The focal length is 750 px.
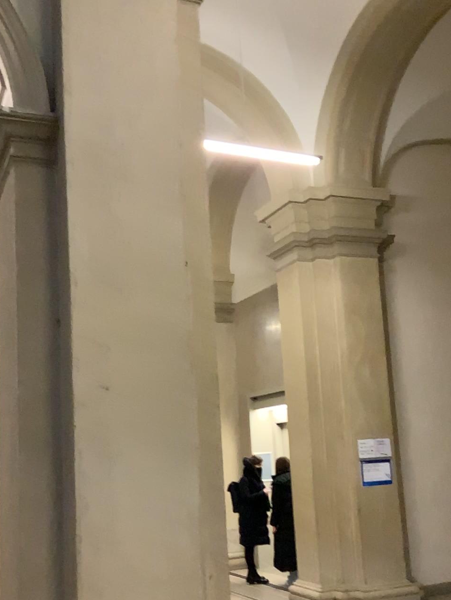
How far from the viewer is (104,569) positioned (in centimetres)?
288

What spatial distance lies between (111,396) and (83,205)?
81 cm

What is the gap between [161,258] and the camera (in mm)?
3269

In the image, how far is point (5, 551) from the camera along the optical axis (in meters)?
3.04

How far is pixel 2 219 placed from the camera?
139 inches

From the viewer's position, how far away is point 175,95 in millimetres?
3522

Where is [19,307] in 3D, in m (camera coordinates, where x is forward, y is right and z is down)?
(3.28, -0.89, 0.04)

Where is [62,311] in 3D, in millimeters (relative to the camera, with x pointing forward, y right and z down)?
(3108, -672, 48)

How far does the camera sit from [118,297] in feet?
10.3

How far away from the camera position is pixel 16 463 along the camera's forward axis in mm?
3129

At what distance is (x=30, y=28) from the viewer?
11.3 ft

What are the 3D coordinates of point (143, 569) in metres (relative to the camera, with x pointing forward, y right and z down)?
(2.95, -0.33, 1.07)

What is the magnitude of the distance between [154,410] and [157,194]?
941 mm

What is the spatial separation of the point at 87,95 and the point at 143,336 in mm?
1060

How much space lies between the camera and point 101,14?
3373mm
